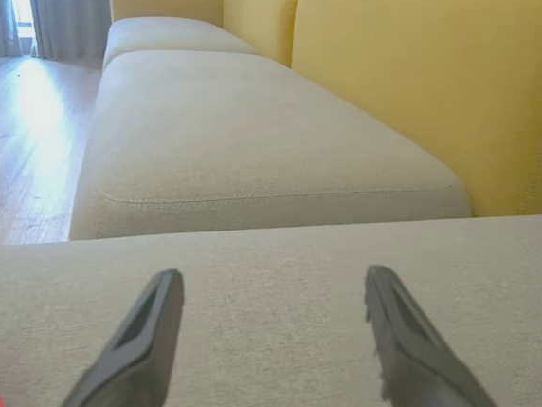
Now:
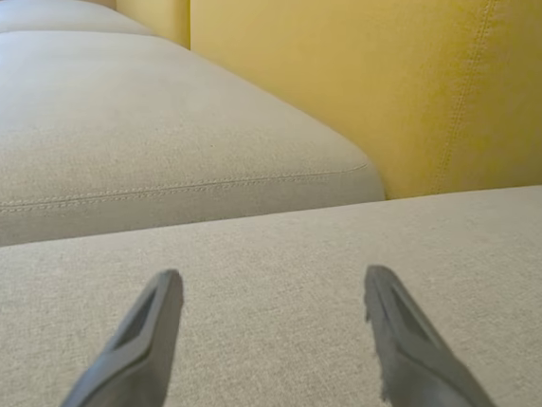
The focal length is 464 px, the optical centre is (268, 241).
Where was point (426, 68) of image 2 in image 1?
[519, 98]
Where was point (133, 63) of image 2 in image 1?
[244, 82]
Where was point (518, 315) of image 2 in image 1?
out of view
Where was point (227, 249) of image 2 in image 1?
[334, 248]
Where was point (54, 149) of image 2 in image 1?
[187, 159]
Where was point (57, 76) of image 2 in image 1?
[182, 94]
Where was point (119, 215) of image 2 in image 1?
[237, 216]
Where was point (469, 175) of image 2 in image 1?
out of view
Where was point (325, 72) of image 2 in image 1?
[421, 96]
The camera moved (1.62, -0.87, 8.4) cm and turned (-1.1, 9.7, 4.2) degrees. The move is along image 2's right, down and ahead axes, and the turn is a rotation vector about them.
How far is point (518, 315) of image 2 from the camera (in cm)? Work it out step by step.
In image 1: out of view, so can't triangulate
Depth: about 26.1 cm
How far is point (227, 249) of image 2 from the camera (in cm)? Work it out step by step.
In image 1: (334, 248)
Lens distortion: small
Without the rotation = (334, 248) rotated by (1.1, -9.7, -4.2) degrees = (255, 237)
Disparity in x = 255 - 227 = 28 px
Pixels from centre = 255 - 268 = -13 px
Depth = (focal length * move right - pixels from centre * move ahead) / disparity = (464 * 1.62 - (-13) * 8.4) / 28 = (751.68 - (-109.2)) / 28 = 860.88 / 28 = 30.7 cm
